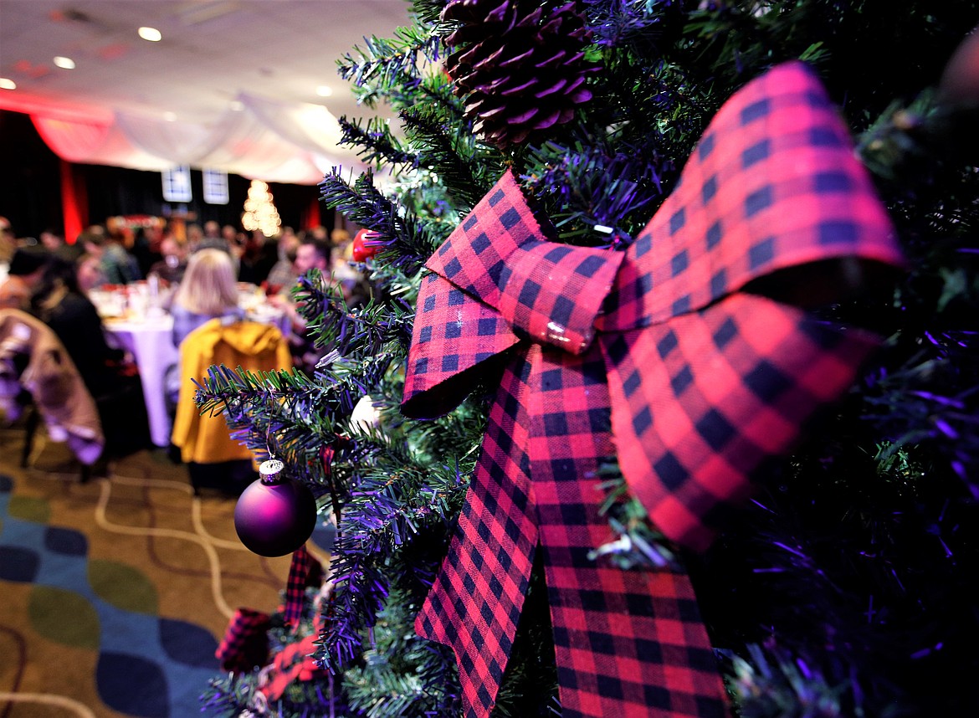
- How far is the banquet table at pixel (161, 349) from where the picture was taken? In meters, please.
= 4.36
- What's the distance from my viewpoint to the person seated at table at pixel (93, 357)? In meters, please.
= 4.17
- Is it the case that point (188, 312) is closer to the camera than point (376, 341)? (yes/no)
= no
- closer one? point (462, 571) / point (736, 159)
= point (736, 159)
